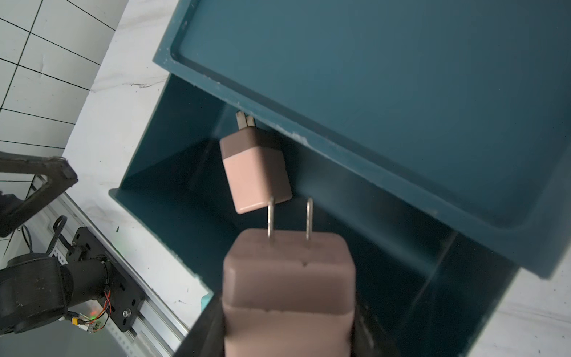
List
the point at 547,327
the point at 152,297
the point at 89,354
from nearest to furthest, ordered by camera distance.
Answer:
the point at 547,327 < the point at 152,297 < the point at 89,354

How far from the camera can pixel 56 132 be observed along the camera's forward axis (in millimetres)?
544

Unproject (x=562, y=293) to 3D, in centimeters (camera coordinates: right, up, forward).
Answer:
(26.4, -10.1, 23.5)

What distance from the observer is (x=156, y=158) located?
6.81 inches

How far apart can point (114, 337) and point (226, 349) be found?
488 mm

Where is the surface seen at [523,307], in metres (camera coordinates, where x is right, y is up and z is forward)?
(0.235, -0.117, 0.245)

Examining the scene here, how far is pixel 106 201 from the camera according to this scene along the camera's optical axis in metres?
0.46

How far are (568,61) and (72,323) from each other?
2.252 ft

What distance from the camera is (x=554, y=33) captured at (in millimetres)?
76

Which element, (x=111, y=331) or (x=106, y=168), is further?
(x=106, y=168)

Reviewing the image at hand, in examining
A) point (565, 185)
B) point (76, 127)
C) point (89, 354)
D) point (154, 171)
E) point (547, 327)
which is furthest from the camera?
point (76, 127)

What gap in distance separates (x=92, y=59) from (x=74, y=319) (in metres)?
0.48

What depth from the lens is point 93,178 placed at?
0.48 meters

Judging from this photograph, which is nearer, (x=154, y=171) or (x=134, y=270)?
(x=154, y=171)

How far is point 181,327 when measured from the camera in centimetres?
38.6

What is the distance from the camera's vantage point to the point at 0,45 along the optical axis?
413 millimetres

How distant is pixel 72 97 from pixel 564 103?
0.73m

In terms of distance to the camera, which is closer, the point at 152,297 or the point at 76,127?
the point at 152,297

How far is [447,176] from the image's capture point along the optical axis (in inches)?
3.27

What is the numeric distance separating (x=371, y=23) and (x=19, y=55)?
64.0 centimetres

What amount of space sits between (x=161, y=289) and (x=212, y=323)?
1.288 ft

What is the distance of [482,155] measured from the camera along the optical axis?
0.264ft

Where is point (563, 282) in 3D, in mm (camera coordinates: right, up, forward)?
(266, -92, 235)
